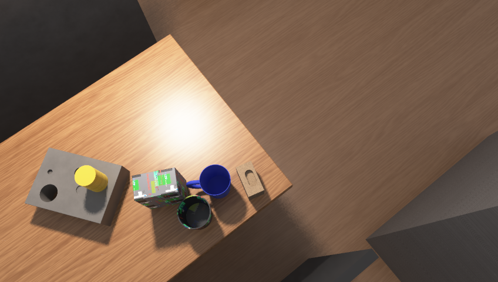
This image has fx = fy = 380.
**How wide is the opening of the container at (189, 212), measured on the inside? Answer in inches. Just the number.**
3

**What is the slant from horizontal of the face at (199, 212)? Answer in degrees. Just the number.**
0

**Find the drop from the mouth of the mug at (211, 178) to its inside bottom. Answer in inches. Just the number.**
3

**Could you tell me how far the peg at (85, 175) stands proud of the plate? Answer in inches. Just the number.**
3

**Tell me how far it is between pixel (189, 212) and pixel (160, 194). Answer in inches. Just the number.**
5

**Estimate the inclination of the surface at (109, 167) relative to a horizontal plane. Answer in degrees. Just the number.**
0

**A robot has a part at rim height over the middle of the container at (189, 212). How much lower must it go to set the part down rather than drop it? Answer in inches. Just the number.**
3

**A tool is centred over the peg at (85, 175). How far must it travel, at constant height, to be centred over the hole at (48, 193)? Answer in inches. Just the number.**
5

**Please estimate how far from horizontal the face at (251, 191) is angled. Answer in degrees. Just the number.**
1

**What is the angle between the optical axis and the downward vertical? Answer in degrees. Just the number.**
18

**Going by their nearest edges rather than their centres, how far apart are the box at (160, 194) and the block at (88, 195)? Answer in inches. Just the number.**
2

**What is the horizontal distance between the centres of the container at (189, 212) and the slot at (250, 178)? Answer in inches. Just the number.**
6

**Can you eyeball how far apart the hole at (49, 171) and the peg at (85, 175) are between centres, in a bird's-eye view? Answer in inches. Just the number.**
5

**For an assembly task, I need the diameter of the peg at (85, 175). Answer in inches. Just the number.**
2

